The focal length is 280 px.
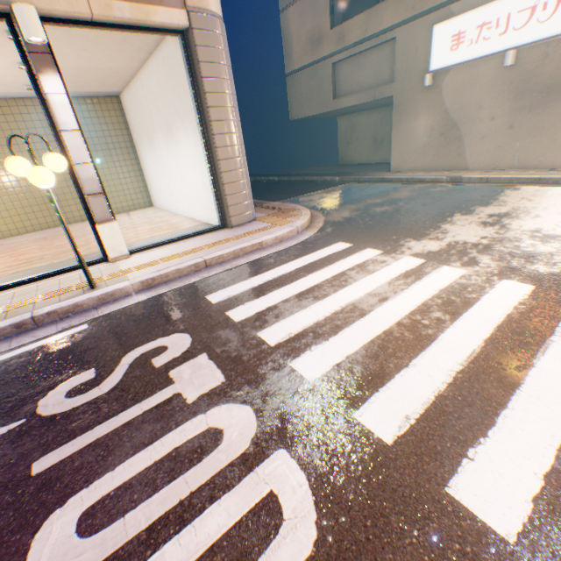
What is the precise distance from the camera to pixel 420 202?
855 cm

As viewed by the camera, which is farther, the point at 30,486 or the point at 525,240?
the point at 525,240

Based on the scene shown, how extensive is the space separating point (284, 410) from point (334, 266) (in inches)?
120

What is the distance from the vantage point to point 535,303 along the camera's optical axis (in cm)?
329

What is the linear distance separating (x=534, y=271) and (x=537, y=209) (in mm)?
3791

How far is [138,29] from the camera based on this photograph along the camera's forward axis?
17.9 ft

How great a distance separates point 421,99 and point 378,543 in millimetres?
14862

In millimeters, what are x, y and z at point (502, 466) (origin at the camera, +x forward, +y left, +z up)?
(1797, -1423, -1193)

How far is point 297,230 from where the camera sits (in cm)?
696

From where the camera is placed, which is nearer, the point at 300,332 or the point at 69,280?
the point at 300,332

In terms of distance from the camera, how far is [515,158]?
400 inches

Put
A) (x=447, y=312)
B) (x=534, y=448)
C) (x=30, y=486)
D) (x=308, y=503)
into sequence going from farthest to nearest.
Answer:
(x=447, y=312) > (x=30, y=486) > (x=534, y=448) > (x=308, y=503)

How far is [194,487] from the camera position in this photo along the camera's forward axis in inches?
75.3

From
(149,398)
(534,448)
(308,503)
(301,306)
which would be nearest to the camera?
(308,503)

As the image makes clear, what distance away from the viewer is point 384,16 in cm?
1195

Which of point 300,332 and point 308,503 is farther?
point 300,332

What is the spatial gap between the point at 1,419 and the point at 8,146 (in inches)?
454

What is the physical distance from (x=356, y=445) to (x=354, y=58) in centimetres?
1729

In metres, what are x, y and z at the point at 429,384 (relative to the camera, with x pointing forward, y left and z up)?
(2.44, -1.30, -0.90)

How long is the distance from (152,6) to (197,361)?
665 cm

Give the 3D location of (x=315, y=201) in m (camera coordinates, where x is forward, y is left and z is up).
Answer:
(10.79, -1.33, 3.05)

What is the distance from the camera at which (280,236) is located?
6.50 metres

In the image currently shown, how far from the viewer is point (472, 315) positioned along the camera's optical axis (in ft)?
10.6
